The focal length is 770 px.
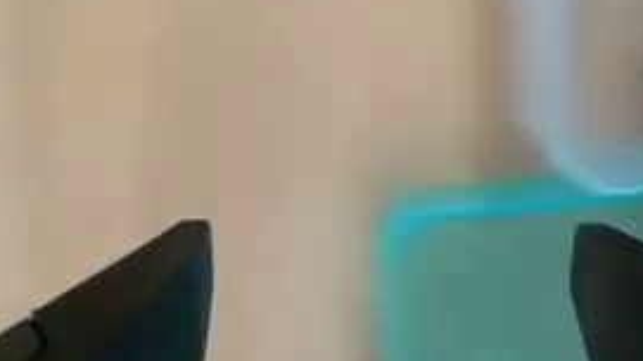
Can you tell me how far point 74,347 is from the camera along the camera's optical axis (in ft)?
0.230

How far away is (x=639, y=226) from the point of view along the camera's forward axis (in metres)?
0.341

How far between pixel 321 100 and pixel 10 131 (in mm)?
123

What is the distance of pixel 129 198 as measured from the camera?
312 millimetres

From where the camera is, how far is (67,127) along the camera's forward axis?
304 millimetres

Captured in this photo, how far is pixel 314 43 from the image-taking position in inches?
12.19

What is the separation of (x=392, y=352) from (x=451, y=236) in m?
0.057

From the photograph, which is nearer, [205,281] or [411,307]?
[205,281]

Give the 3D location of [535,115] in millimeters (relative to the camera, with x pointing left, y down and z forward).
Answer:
(-91, -28, 326)

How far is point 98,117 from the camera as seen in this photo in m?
0.305

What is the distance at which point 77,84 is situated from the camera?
11.88 inches

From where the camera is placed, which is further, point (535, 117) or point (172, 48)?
point (535, 117)

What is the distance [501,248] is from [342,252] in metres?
0.069

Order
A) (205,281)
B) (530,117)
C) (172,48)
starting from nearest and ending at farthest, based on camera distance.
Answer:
(205,281), (172,48), (530,117)

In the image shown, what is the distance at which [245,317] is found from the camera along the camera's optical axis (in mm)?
327

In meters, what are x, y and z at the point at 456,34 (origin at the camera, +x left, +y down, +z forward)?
(-0.056, -0.061, 0.316)

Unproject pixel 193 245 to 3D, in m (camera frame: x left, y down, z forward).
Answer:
(0.016, 0.008, 0.097)

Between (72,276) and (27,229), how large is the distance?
0.086ft

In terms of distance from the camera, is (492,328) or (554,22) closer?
(554,22)

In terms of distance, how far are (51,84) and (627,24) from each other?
23.9 centimetres

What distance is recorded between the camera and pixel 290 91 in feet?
1.024

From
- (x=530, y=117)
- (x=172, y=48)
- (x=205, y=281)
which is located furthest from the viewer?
(x=530, y=117)

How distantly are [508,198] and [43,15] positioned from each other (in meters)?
0.204
